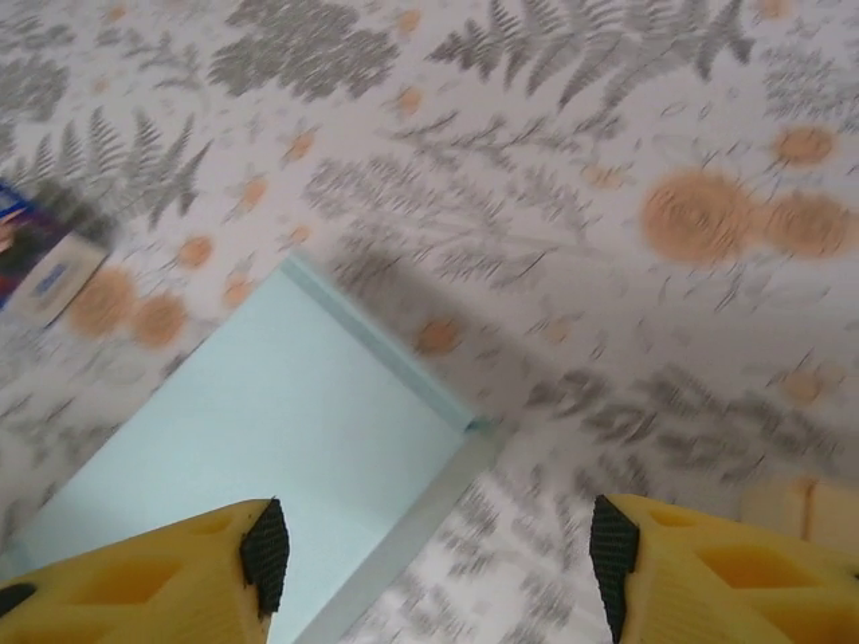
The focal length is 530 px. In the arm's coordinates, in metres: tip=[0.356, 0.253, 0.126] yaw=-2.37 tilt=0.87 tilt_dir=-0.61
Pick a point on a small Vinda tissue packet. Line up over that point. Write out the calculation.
Small Vinda tissue packet: pixel (48, 262)
Going straight down, the gripper lands at: (503, 533)
Offset right in the image: about -0.212 m
Offset up in the image: about 0.127 m
Image right, in the arm's axes = (cos(yaw), sin(yaw)) = (cos(-2.37), sin(-2.37)) = (-0.717, -0.697)
Image up, in the arm's axes = (-sin(yaw), cos(yaw)) = (0.697, -0.717)
Move = offset right * image right + offset up * image up = -0.212 * (-0.717, -0.697) + 0.127 * (0.697, -0.717) = (0.241, 0.057) m
Goal = tip + move = (0.356, 0.253) + (0.241, 0.057) = (0.597, 0.310) m
Distance to move = sqrt(0.241^2 + 0.057^2) = 0.248 m
Lined up before the move (within 0.02 m)? 0.248 >= 0.02, so no
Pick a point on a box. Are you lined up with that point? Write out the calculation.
Box: pixel (299, 405)
Going straight down, the gripper lands at: (503, 533)
Offset right in the image: about -0.063 m
Offset up in the image: about 0.042 m
Image right, in the arm's axes = (cos(yaw), sin(yaw)) = (cos(-2.37), sin(-2.37)) = (-0.717, -0.697)
Image up, in the arm's axes = (-sin(yaw), cos(yaw)) = (0.697, -0.717)
Move = offset right * image right + offset up * image up = -0.063 * (-0.717, -0.697) + 0.042 * (0.697, -0.717) = (0.074, 0.014) m
Goal = tip + move = (0.356, 0.253) + (0.074, 0.014) = (0.430, 0.267) m
Distance to move = sqrt(0.074^2 + 0.014^2) = 0.075 m
Lined up (within 0.02 m)? 0.075 >= 0.02, so no
